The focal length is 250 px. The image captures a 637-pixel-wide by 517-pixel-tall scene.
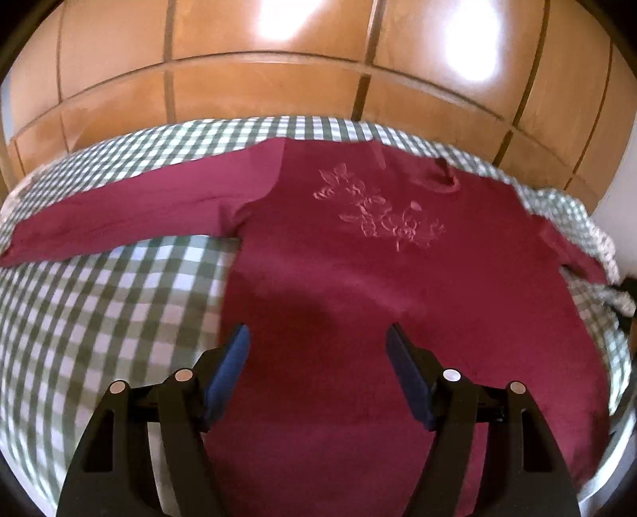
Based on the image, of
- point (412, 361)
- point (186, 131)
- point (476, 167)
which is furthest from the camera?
point (476, 167)

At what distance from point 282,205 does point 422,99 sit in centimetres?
42.5

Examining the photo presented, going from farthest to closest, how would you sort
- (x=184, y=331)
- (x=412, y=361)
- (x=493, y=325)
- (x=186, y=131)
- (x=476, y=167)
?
(x=476, y=167)
(x=186, y=131)
(x=493, y=325)
(x=184, y=331)
(x=412, y=361)

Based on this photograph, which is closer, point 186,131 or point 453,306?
point 453,306

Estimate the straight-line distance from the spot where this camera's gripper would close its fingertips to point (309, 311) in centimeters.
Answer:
3.8

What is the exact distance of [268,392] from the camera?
0.133 meters

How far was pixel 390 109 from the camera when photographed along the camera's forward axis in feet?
1.378

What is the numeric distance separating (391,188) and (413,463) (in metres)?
0.272

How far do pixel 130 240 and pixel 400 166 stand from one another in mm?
344

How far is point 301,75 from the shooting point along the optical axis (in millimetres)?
367

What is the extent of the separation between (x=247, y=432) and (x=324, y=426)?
0.047 m

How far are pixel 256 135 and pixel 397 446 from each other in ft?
1.415

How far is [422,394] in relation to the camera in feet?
0.227

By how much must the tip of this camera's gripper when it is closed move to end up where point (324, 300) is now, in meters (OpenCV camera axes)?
(0.004, -0.010, 0.045)

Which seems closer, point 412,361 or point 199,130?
point 412,361

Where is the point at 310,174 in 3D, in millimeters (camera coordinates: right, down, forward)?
(-9, -101, 258)

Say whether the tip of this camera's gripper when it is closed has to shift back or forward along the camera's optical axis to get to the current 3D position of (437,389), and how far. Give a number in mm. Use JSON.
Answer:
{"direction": "back", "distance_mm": 63}

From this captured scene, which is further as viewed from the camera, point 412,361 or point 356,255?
point 356,255

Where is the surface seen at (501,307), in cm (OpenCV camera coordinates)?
(19.0, 4.4, 19.9)

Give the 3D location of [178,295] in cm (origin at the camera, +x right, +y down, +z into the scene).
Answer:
(-11.6, 2.5, 17.6)

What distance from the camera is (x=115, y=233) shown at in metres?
0.192

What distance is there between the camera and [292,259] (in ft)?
0.625

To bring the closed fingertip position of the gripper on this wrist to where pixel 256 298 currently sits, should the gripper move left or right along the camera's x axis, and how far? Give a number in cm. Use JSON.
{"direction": "left", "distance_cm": 4.4}

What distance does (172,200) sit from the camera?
22.5 centimetres

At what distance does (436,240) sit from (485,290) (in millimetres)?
75

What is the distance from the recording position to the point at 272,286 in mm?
176

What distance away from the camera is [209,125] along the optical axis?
35.7 centimetres
